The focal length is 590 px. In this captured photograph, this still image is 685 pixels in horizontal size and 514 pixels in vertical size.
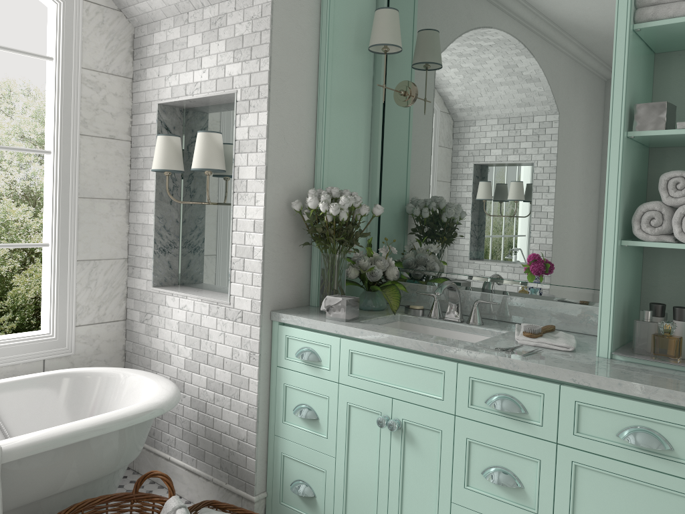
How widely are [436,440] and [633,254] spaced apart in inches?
43.8

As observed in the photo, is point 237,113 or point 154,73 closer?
point 237,113

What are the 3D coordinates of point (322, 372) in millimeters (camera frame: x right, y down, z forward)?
(-96, 662, 2798)

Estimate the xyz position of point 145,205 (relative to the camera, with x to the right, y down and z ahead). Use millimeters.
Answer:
(-1190, -158, 3579)

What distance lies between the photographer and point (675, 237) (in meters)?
2.22

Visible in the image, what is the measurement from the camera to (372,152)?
11.4ft

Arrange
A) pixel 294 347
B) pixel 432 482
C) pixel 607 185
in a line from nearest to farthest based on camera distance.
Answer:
pixel 607 185
pixel 432 482
pixel 294 347

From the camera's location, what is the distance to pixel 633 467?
6.40 ft

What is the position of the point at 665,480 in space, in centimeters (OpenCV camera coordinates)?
(103, 79, 189)

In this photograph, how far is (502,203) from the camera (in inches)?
118

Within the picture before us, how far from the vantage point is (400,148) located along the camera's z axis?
3.38 m

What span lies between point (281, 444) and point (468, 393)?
3.66 feet

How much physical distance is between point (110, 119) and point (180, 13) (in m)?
0.77

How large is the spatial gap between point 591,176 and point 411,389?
1.27 metres

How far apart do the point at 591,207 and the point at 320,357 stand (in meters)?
1.44

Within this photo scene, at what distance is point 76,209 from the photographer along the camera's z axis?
11.2 ft

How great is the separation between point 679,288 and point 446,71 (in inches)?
61.3

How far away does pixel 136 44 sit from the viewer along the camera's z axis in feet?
11.9

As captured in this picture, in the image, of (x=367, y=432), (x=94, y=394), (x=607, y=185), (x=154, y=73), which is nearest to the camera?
(x=607, y=185)

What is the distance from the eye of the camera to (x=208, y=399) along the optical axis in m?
3.21

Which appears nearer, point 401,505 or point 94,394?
point 401,505

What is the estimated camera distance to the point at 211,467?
10.5ft
